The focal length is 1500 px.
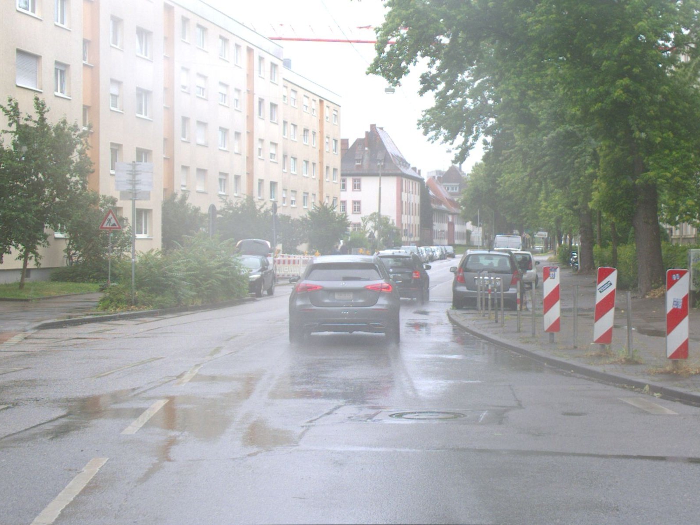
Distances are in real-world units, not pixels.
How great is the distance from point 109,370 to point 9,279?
3582 cm

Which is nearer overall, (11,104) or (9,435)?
(9,435)

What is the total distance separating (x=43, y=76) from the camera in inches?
2230

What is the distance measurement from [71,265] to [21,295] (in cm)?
1215

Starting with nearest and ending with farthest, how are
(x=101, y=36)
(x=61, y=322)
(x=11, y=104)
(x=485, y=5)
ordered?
(x=61, y=322)
(x=485, y=5)
(x=11, y=104)
(x=101, y=36)

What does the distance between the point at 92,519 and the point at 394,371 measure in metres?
15.2

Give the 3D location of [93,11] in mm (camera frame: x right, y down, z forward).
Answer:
(-10458, -10176, 61315)

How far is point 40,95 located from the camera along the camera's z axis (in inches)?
2200

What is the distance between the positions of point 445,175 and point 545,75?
690 inches

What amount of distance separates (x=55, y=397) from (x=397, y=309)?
8.39 metres

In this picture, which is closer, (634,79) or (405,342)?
(405,342)

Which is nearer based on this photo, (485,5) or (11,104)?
(485,5)

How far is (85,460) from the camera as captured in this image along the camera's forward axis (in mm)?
10379

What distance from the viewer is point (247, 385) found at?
75.1 feet

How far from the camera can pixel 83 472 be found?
32.2 ft

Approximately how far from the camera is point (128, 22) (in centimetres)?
6667

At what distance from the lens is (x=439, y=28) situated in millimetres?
40547

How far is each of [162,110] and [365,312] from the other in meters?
49.5

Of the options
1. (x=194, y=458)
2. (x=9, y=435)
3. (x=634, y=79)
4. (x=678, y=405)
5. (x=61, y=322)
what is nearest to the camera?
(x=194, y=458)

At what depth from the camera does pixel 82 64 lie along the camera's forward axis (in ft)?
198

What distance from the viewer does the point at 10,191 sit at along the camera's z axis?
1839 inches

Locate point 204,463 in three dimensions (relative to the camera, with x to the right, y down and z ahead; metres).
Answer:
(-1.01, 1.39, 10.41)

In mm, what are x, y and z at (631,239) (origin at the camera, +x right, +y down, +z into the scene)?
(3720, -297, 19776)
